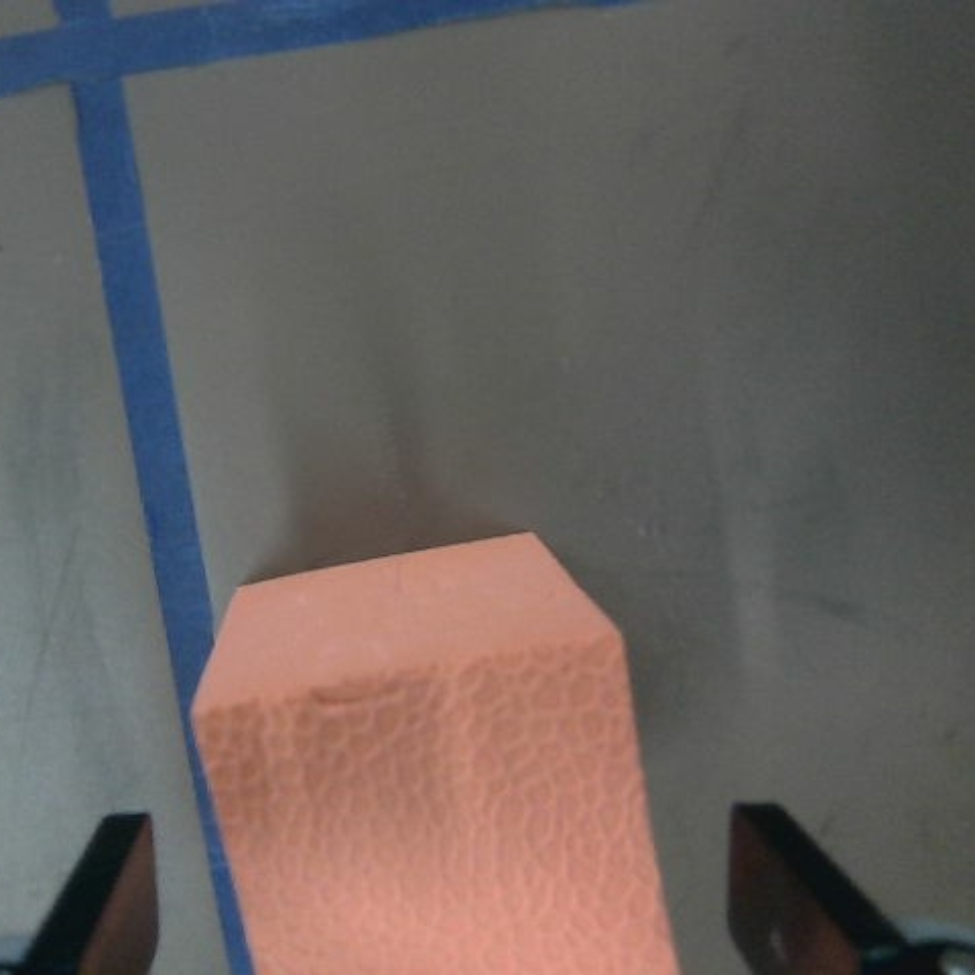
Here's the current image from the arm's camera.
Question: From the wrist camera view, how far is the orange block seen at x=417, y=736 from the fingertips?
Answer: 1.6 inches

